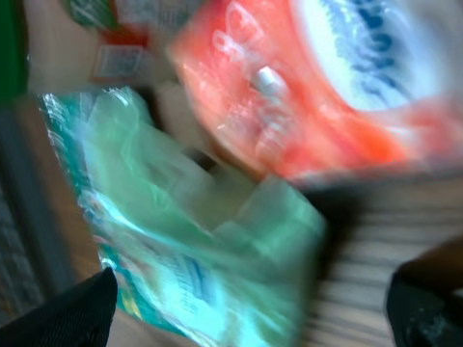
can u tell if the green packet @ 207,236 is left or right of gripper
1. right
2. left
2. left
